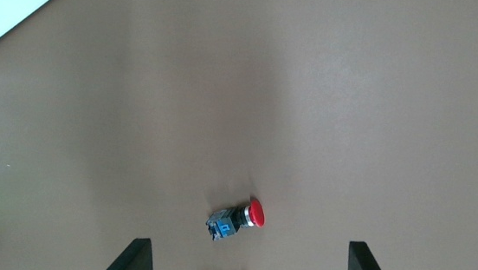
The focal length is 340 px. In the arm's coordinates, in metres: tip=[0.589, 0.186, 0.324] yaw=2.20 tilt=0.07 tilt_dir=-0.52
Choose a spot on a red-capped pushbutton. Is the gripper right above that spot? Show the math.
Red-capped pushbutton: pixel (240, 217)
Where the gripper would land: (279, 136)
Error right in the picture ≈ -0.057 m
Error up in the picture ≈ -0.112 m
Picture right, in the arm's axes = (cos(yaw), sin(yaw)) = (cos(2.20), sin(2.20)) = (-0.589, 0.808)
Picture up, in the arm's axes = (-sin(yaw), cos(yaw)) = (-0.808, -0.589)
Move = error right * picture right + error up * picture up = -0.057 * (-0.589, 0.808) + (-0.112) * (-0.808, -0.589) = (0.124, 0.020) m
New position = tip + move = (0.589, 0.186) + (0.124, 0.020) = (0.713, 0.206) m
Distance to move = sqrt(0.124^2 + 0.020^2) = 0.126 m
Lined up (within 0.02 m)? 0.126 >= 0.02, so no
